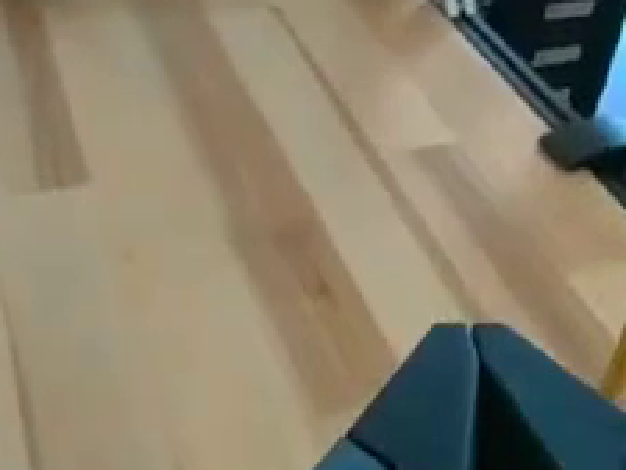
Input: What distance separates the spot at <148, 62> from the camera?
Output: Approximately 0.509 m.
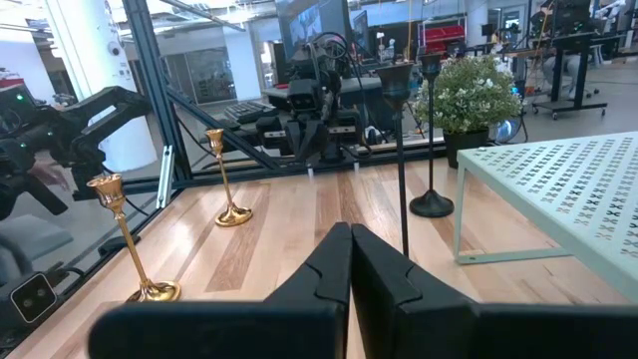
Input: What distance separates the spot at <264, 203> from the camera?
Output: Approximately 0.617 m.
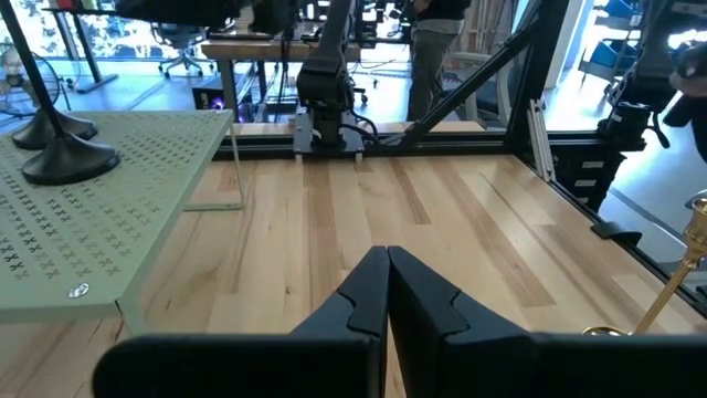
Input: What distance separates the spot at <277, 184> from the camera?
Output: Approximately 0.598 m.
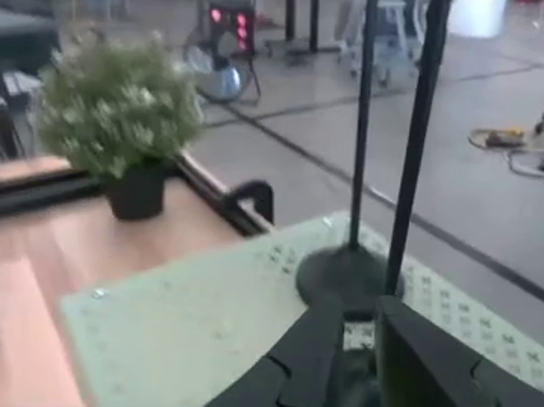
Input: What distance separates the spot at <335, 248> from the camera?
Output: Approximately 0.307 m.
